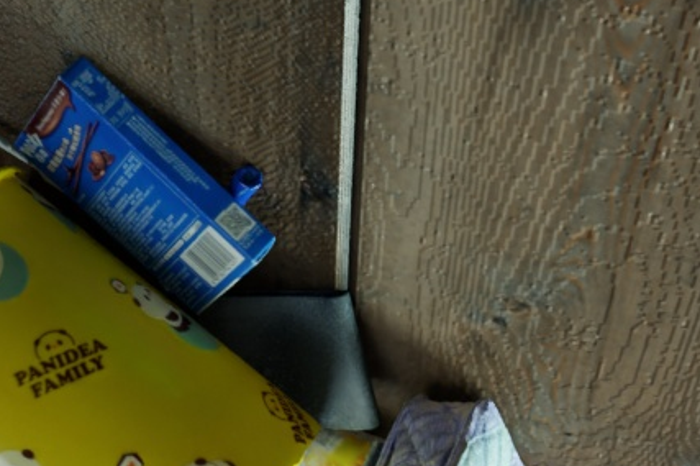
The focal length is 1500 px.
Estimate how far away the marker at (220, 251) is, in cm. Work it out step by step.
Opposite edges: (263, 172), (197, 274)
Real size parallel to the image plane ≈ 7.6 cm
Apparent size = √((263 - 197)² + (274 - 172)²) = 121 px
Distance from the camera = focal length × real size / apparent size = 1500 × 7.6 / 121 = 94.2 cm
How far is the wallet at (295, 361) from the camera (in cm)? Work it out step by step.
Opposite edges: (201, 321), (357, 321)
Real size parallel to the image plane ≈ 10.3 cm
Apparent size = 357 - 201 = 156 px
Distance from the camera = focal length × real size / apparent size = 1500 × 10.3 / 156 = 99.0 cm
